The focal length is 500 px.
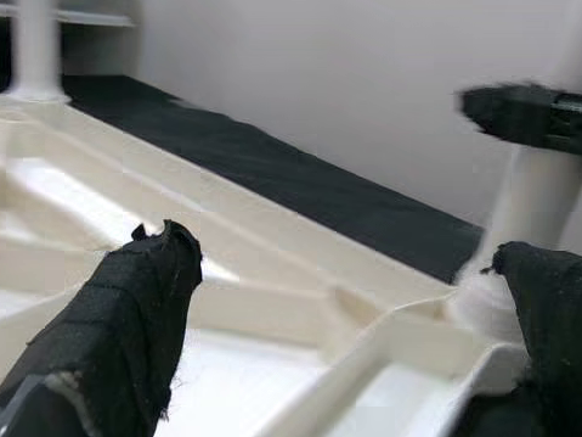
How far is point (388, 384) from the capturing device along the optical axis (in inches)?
9.35

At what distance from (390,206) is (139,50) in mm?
514

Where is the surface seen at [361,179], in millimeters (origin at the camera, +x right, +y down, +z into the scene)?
(85, -47, 585)

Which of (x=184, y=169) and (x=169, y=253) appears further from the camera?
(x=184, y=169)

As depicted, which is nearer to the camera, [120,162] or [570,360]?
[570,360]

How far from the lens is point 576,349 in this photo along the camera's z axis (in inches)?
2.96

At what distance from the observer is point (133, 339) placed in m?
0.072

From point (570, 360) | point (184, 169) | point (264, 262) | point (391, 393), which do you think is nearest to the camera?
point (570, 360)

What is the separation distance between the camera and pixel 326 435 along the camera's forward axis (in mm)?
204

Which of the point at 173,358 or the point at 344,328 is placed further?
the point at 344,328

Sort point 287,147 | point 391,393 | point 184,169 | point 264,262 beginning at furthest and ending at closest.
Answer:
1. point 287,147
2. point 184,169
3. point 264,262
4. point 391,393

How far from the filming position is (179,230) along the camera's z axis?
96 millimetres

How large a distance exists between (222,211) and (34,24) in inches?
11.31

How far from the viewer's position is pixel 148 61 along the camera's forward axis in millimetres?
790

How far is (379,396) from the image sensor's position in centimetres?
23.0

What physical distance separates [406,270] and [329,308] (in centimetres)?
5.9

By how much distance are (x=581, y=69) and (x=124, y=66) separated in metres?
0.746

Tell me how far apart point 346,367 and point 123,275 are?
6.92 inches

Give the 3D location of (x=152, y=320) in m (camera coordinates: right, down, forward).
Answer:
(-0.021, 0.016, 0.079)

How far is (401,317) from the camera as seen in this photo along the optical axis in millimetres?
267

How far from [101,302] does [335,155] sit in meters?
0.565

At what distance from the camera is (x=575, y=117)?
0.697ft

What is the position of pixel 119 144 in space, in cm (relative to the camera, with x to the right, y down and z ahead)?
(-14.5, -6.3, 42.5)
